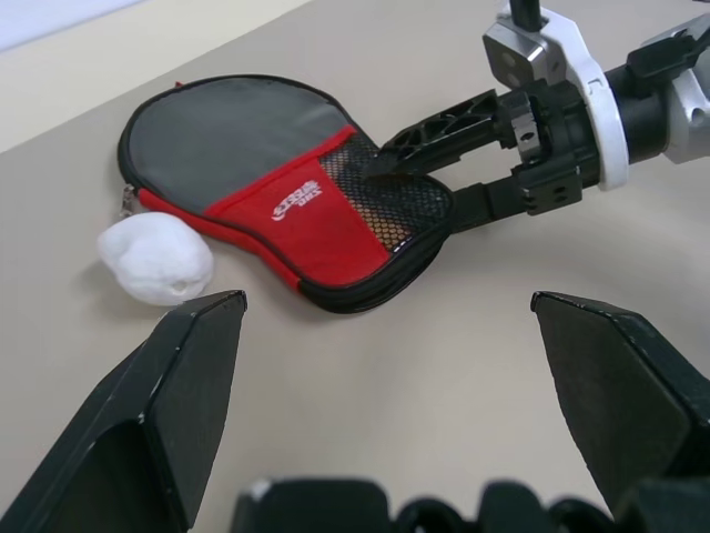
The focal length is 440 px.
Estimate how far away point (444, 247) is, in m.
0.288
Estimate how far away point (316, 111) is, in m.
0.364
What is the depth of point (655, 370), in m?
0.064
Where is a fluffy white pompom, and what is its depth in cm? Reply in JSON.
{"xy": [154, 259], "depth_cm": 24.1}
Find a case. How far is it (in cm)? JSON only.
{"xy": [282, 204], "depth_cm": 28.4}
